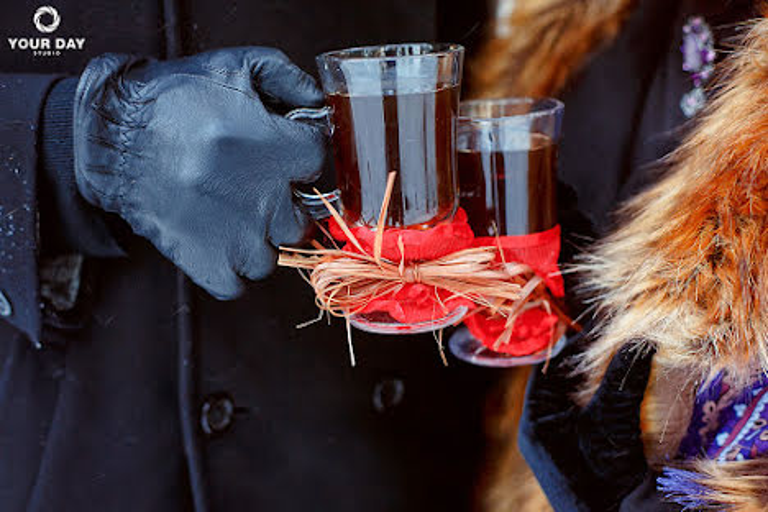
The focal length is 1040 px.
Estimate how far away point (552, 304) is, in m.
0.619
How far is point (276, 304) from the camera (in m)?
0.670
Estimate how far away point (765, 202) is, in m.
0.489
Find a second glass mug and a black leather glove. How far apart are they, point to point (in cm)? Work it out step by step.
Second glass mug: at (393, 138), depth ≈ 53.4 cm
Black leather glove: at (199, 156), depth ≈ 52.2 cm
Offset across the image ≈ 9.8 cm
Depth offset = 53.4 - 52.2 = 1.2 cm
Total distance = √(offset across the image² + depth offset²) = √(9.8² + 1.2²) = 9.9 cm
